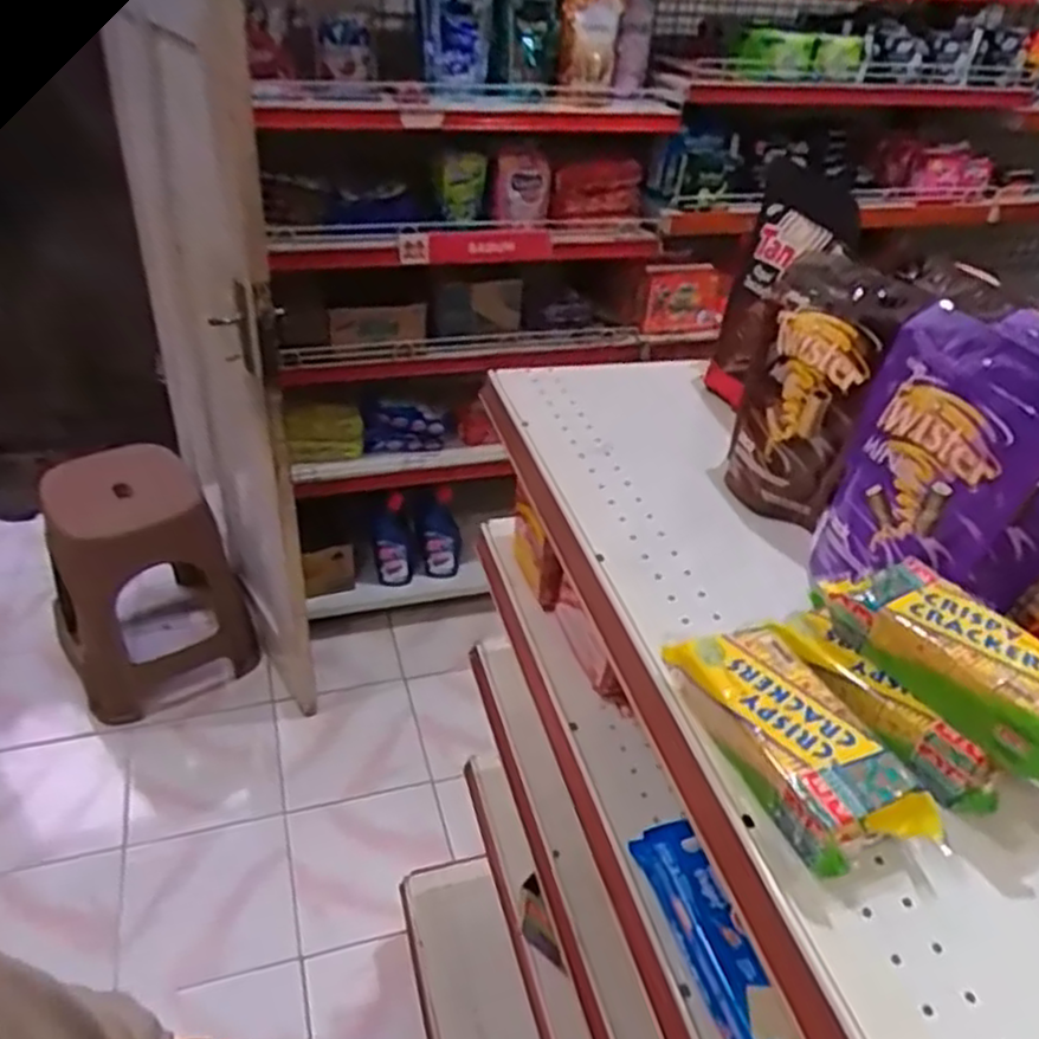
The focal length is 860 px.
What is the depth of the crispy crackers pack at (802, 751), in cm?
50.8
